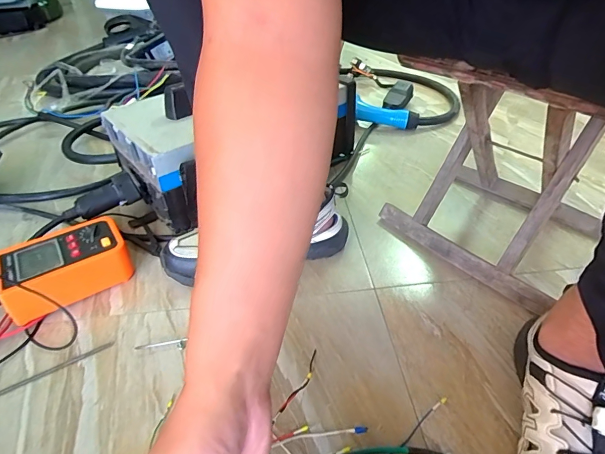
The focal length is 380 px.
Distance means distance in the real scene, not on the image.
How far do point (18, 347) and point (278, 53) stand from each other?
0.516 metres

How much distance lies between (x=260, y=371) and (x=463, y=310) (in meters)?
0.356

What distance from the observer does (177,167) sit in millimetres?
574

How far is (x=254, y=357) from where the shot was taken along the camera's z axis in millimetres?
243

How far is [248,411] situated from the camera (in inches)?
9.43

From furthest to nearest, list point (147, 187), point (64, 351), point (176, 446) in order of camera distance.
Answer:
point (147, 187), point (64, 351), point (176, 446)

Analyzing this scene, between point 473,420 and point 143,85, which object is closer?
point 473,420

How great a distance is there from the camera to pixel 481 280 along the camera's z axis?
541 mm

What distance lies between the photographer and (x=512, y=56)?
0.336 m

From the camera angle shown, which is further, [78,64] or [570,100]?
[78,64]

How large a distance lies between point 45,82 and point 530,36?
1549mm

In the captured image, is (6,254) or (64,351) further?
(6,254)

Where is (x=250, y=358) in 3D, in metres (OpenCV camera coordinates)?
(-0.032, 0.081, 0.240)

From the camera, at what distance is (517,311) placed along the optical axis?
501mm

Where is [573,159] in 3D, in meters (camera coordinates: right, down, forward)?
(0.337, -0.084, 0.484)

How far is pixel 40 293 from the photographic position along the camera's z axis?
49.9 cm

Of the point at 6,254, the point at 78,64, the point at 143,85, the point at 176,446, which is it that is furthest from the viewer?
the point at 78,64

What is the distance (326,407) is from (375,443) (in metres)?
0.061

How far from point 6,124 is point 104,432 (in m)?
1.082

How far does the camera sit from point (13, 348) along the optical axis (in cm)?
49.5

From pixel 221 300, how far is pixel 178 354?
28.0 cm

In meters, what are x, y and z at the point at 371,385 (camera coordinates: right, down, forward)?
(0.076, 0.174, 0.435)

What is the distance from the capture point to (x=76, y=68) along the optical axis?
1.408 meters
